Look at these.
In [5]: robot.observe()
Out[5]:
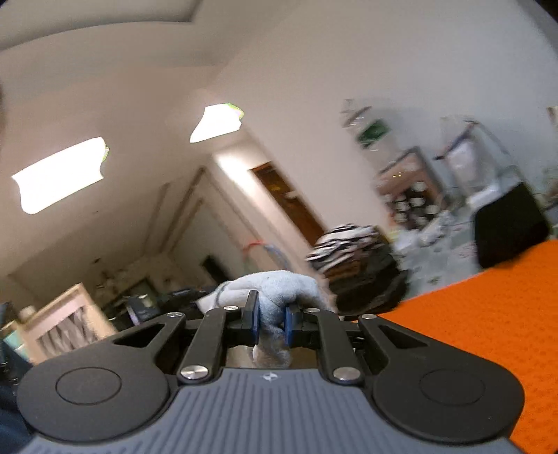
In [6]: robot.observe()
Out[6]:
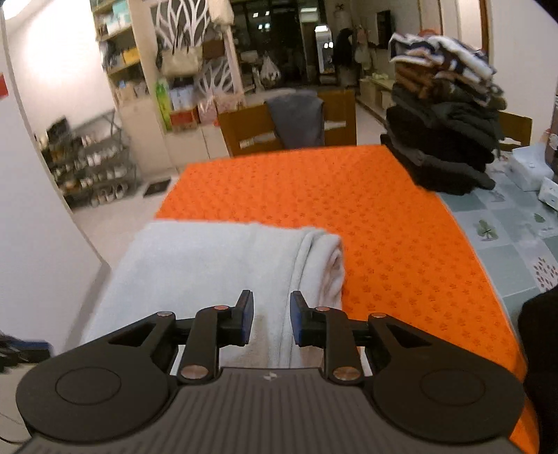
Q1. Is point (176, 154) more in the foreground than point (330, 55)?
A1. Yep

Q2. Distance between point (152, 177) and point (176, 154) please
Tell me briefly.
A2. The straight-line distance between point (152, 177) and point (176, 154) is 0.406 m.

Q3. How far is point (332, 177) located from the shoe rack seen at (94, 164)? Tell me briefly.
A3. The distance separating point (332, 177) and the shoe rack seen at (94, 164) is roughly 2.600 m.

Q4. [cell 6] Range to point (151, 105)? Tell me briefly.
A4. The estimated depth of point (151, 105) from the camera is 2.023 m.

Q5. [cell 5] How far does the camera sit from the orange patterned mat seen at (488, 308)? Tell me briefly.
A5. The orange patterned mat seen at (488, 308) has a depth from the camera of 0.465 m.

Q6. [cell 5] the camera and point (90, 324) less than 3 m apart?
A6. Yep

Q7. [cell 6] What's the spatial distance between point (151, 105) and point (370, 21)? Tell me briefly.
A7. Measured in 3D, the distance from point (151, 105) to point (370, 21) is 3.525 m.

